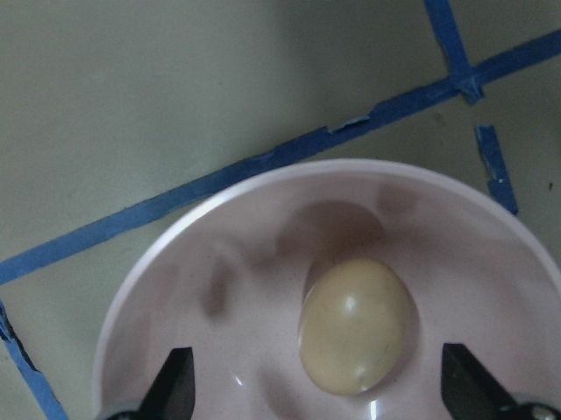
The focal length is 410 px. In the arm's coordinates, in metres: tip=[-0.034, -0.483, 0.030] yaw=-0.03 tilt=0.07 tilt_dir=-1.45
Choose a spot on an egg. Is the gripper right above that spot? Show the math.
Egg: pixel (355, 311)
Going straight down, the gripper lands at: (314, 356)
Gap right in the image: about 0.015 m
Gap up in the image: about 0.020 m
Image right, in the arm's axes = (cos(yaw), sin(yaw)) = (cos(-0.03), sin(-0.03)) = (1.000, -0.030)
Image up, in the arm's axes = (-sin(yaw), cos(yaw)) = (0.030, 1.000)
Move = gap right * image right + gap up * image up = 0.015 * (1.000, -0.030) + 0.020 * (0.030, 1.000) = (0.016, 0.020) m
Target = tip + move = (-0.034, -0.483) + (0.016, 0.020) = (-0.018, -0.463) m
Distance to move = sqrt(0.016^2 + 0.020^2) = 0.026 m
Lined up (within 0.02 m)? 0.026 >= 0.02, so no
